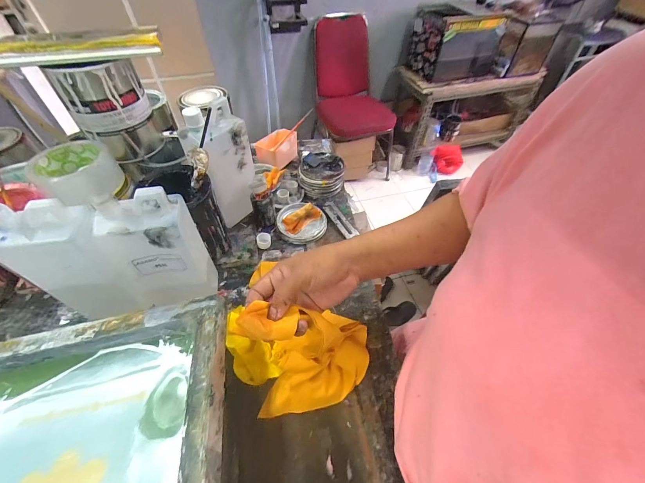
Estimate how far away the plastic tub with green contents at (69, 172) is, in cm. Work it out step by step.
Edge pixels: (26, 174), (124, 174)
Physical span ~ 13.5 cm
Span in pixels = 124 - 26 = 98 px
Focal length ~ 290 px
Depth = focal length * physical span / span in pixels = 290 * 13.5 / 98 = 39.9 cm
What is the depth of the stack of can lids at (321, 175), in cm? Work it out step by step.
Edge pixels: (297, 173), (344, 173)
Physical span ~ 10.8 cm
Span in pixels = 344 - 297 = 47 px
Depth = focal length * physical span / span in pixels = 290 * 10.8 / 47 = 66.6 cm
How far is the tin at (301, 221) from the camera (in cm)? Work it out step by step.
Edge pixels: (276, 223), (327, 223)
Physical span ~ 10.3 cm
Span in pixels = 327 - 276 = 51 px
Depth = focal length * physical span / span in pixels = 290 * 10.3 / 51 = 58.6 cm
